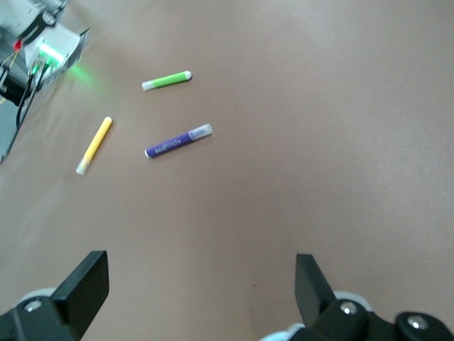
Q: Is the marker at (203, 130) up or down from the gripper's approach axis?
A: Up
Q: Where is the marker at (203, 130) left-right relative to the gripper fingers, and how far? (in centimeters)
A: Left 2.2 cm
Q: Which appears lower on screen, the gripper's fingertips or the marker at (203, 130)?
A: The gripper's fingertips
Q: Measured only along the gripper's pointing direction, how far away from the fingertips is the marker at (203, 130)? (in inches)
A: 13.3 in
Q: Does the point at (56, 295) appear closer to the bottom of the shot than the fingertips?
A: Yes
